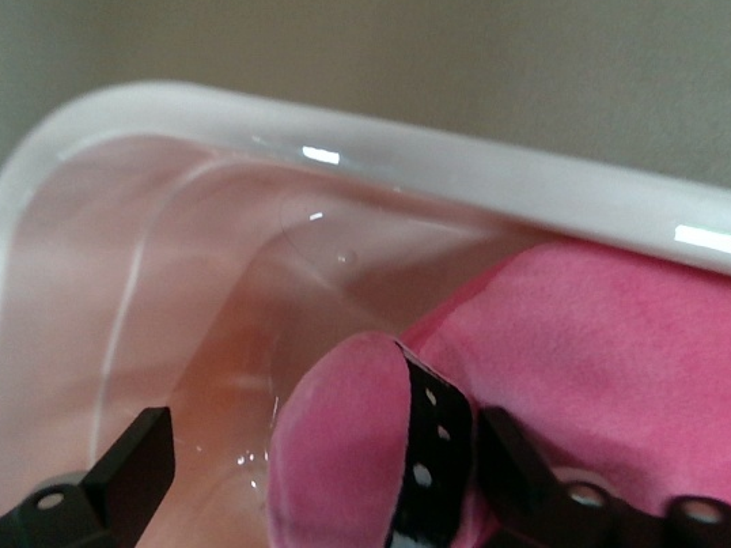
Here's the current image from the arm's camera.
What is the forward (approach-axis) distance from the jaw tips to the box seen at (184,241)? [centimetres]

4.6 centimetres

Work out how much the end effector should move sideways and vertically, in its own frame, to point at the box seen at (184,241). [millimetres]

left by 58 millimetres / up by 48 millimetres

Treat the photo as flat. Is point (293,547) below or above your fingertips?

below

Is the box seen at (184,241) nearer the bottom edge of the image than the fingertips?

no

